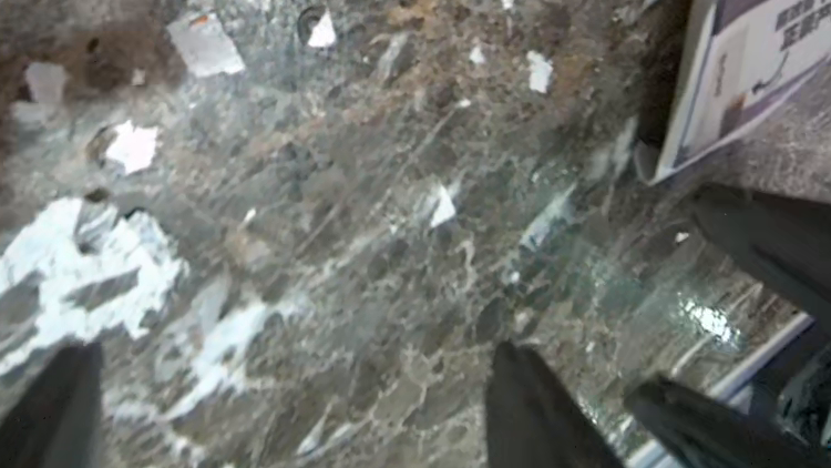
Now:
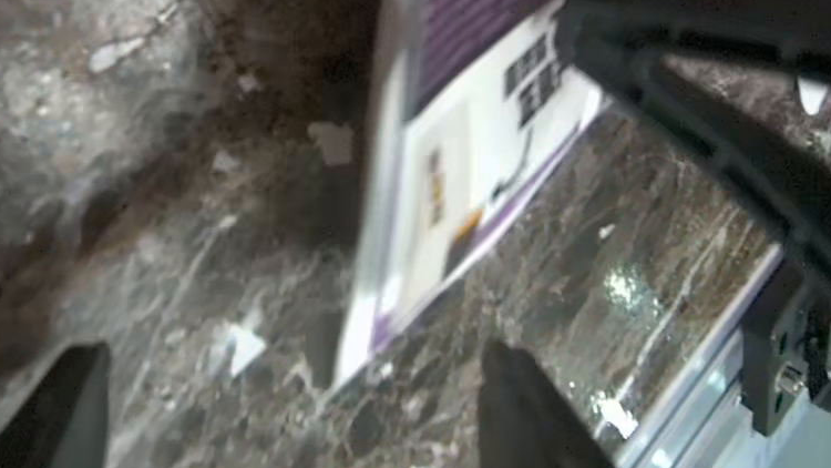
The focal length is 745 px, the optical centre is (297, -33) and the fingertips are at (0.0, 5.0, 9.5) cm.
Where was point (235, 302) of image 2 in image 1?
[449, 168]
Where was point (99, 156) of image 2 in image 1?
[415, 19]
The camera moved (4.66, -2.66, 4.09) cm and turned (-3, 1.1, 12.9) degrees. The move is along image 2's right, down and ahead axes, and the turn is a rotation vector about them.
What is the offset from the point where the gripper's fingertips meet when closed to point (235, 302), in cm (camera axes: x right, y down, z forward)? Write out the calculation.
Same point in image 1: (449, 168)
Lens distortion: small
With the camera's turn undone = (449, 168) rotated by (3, -1.1, -12.9) degrees = (469, 90)
Parallax in x = 469 − 235 = 234 px
Pixels from centre = 469 − 297 = 172 px
Depth = (focal length × move right − pixels from centre × move ahead) / parallax = (745 × 4.66 − 172 × 4.09) / 234 = (3471.7 − 703.48) / 234 = 2768.22 / 234 = 11.8 cm
Right of the camera ≈ -1.0 cm
Down from the camera ≈ 5.0 cm
From the fingertips = (right, down, depth) − fingertips = (-1.0, 5.0, 11.8) − (0.0, 5.0, 9.5) = (-1.0, 0.0, 2.3) cm
Is that point where the fingertips would close? no
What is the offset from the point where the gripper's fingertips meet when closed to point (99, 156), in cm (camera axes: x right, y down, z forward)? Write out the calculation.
Same point in image 1: (415, 19)
Lens distortion: small
With the camera's turn undone = (415, 19) rotated by (3, -1.1, -12.9) degrees = (405, -46)
Parallax in x = 405 − 99 = 306 px
Pixels from centre = 405 − 297 = 108 px
Depth = (focal length × move right − pixels from centre × move ahead) / parallax = (745 × 4.66 − 108 × 4.09) / 306 = (3471.7 − 441.72) / 306 = 3029.98 / 306 = 9.9 cm
Right of the camera = (x − centre x) × depth / focal length = (99 − 297) × 9.9 / 745 = -2.6 cm
Down from the camera = (y − centre y) × depth / focal length = (156 − (-33)) × 9.9 / 745 = 2.5 cm
From the fingertips = (right, down, depth) − fingertips = (-2.6, 2.5, 9.9) − (0.0, 5.0, 9.5) = (-2.6, -2.5, 0.4) cm
Is that point where the fingertips would close? no
